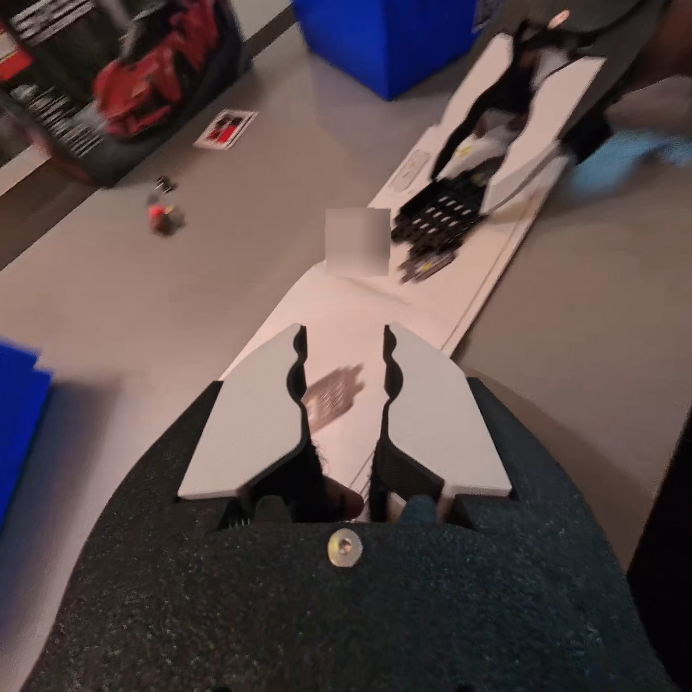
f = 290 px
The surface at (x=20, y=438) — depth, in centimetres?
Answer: About 20.6 centimetres
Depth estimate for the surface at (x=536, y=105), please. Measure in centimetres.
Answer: About 18.5 centimetres
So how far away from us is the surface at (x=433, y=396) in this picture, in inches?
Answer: About 3.4 inches
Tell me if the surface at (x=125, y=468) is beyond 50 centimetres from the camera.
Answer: No
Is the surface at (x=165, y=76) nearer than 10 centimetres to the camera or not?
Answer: No
